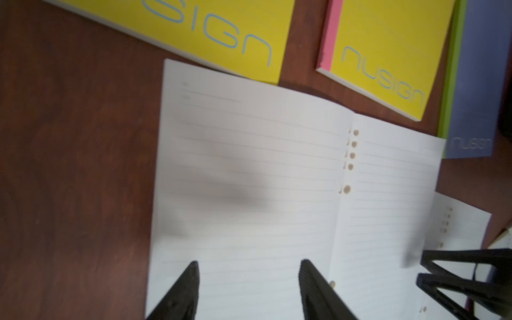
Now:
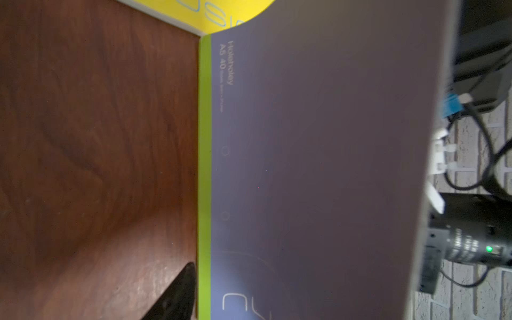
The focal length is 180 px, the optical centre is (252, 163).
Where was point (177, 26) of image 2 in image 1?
[352, 88]
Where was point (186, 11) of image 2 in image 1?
[362, 75]
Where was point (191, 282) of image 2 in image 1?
on the gripper
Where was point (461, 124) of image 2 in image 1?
out of view
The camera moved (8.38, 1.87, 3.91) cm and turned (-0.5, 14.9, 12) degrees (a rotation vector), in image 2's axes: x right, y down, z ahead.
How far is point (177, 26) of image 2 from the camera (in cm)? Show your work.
Same point in image 1: (352, 88)
Lens distortion: small, but non-square pixels can throw off triangulation
Depth ≈ 13.0 cm
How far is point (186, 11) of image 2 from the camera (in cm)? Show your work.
Same point in image 1: (362, 75)
Lens distortion: small, but non-square pixels can throw off triangulation
Depth ≈ 13.1 cm
